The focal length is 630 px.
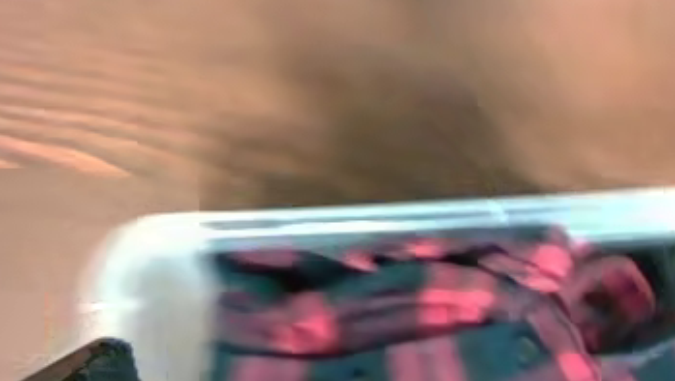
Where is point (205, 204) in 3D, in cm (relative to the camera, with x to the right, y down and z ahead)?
(-7.6, 0.7, 38.6)

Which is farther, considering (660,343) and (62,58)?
(62,58)

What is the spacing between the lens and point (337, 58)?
0.406 metres

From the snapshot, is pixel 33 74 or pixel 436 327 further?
pixel 33 74

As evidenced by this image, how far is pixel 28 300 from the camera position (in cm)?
37.2

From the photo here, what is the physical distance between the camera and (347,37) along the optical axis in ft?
1.340

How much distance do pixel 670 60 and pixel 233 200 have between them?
1.042 feet

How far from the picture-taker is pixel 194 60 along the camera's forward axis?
401mm

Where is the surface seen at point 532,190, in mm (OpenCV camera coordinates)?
(128, 0, 398)

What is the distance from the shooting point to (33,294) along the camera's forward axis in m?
0.373

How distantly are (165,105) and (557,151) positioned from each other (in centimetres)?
25.1

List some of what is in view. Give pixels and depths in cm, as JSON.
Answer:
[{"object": "plaid shirt", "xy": [455, 376], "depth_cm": 25.3}]

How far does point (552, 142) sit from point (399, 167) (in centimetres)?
10.5

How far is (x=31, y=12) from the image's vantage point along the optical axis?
40.0 centimetres

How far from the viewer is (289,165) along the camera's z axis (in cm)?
39.2

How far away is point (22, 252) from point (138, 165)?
0.251 feet

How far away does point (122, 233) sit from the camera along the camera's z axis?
1.249 feet
